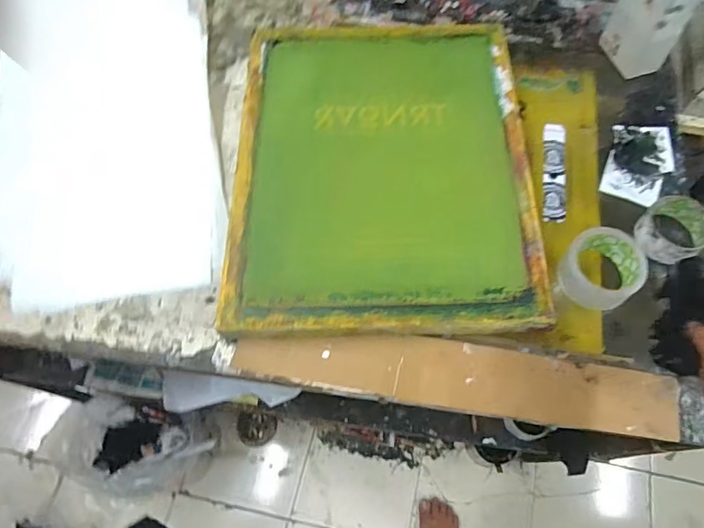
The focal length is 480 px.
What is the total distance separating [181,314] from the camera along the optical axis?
635 millimetres

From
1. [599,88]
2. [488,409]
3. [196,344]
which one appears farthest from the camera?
[599,88]

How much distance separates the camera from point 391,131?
678 millimetres

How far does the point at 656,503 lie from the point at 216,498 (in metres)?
1.112

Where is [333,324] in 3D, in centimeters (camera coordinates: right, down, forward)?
(-2.0, 7.2, 57.7)

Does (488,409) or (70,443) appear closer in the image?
(488,409)

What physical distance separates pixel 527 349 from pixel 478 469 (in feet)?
2.590

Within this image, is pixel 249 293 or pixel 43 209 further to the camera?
pixel 43 209

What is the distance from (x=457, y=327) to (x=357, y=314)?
12.1cm

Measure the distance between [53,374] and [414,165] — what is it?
838mm

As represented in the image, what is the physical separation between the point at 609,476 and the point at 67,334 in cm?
126.2

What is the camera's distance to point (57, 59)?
74.4cm

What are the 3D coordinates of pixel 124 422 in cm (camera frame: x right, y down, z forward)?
(-52.7, 37.2, 118.6)

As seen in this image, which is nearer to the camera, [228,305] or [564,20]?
[228,305]

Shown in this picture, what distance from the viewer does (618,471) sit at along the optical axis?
3.972 feet

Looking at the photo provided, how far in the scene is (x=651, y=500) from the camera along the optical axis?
116.2cm

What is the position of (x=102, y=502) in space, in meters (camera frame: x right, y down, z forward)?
(-0.616, 0.595, 1.267)

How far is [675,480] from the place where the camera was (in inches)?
45.23

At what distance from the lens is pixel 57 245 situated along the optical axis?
70.8cm

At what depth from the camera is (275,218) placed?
63.4 cm

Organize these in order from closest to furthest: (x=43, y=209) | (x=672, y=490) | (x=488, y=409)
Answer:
(x=488, y=409), (x=43, y=209), (x=672, y=490)

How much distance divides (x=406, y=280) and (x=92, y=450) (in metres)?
1.034

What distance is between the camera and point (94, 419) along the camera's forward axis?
1.218 metres
